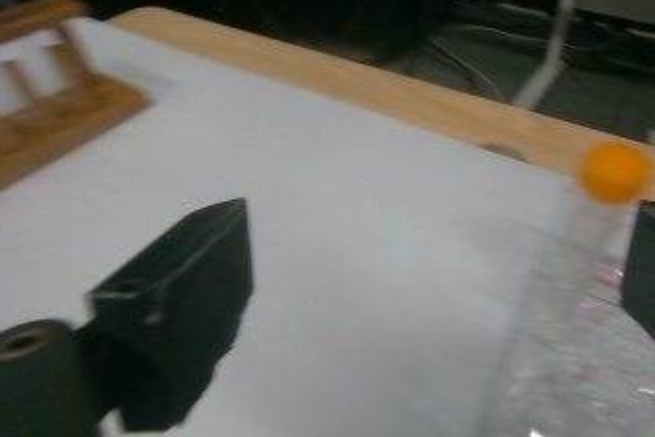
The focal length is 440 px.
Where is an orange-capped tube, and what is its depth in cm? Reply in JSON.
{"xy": [616, 170], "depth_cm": 13.9}
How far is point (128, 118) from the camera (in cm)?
37.4
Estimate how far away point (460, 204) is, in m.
0.295
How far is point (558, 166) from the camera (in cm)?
35.1
